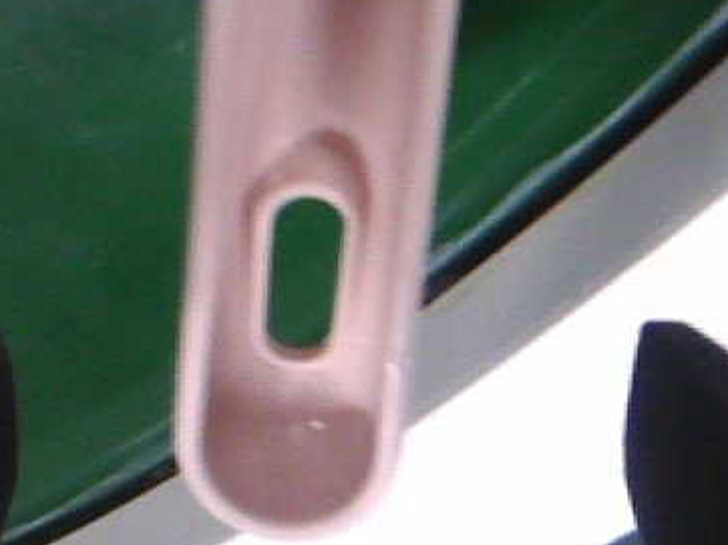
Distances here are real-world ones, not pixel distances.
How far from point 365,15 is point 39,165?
13.2 centimetres

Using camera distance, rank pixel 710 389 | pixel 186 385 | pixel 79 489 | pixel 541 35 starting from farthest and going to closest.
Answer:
1. pixel 79 489
2. pixel 541 35
3. pixel 186 385
4. pixel 710 389

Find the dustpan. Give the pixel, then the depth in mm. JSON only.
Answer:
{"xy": [320, 11], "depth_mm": 124}

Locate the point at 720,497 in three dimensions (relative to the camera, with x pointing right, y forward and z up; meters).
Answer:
(0.036, 0.107, -0.023)

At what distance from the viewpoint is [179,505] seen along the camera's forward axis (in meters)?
0.276

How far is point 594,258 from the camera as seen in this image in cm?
20.1

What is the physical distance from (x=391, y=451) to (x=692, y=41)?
115 millimetres

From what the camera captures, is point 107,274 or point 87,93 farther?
point 107,274

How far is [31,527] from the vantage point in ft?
1.041

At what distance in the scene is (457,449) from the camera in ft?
0.741

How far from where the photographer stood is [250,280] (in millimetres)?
140

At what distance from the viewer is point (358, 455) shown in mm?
141

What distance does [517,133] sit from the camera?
0.722 feet

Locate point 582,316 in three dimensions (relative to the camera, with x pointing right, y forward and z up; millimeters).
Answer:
(43, 200, -8)

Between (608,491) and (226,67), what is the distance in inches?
5.95

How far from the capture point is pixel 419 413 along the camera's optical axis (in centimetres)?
22.5

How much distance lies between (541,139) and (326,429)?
4.00 inches

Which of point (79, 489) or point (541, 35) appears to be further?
point (79, 489)
